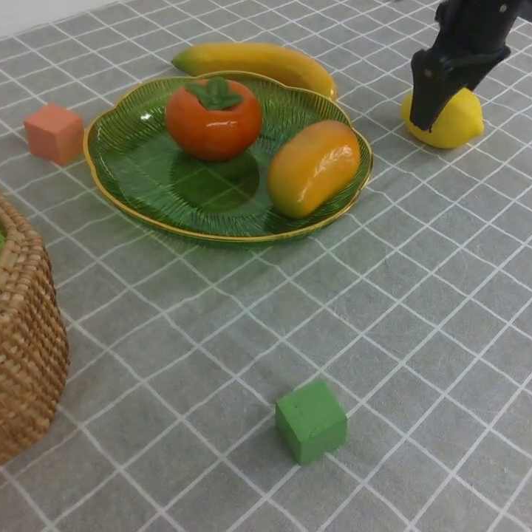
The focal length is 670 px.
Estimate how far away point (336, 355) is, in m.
0.51
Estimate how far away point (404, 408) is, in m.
0.48
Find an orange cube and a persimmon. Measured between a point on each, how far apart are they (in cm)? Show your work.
Orange cube: at (54, 128), depth ≈ 58.2 cm
Persimmon: at (211, 113), depth ≈ 58.3 cm
Gap in the image plane ≈ 13.7 cm
Depth gap = 58.3 - 58.2 = 0.1 cm
Distance = √(gap in the image plane² + depth gap²) = √(13.7² + 0.1²) = 13.7 cm
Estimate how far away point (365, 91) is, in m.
0.78
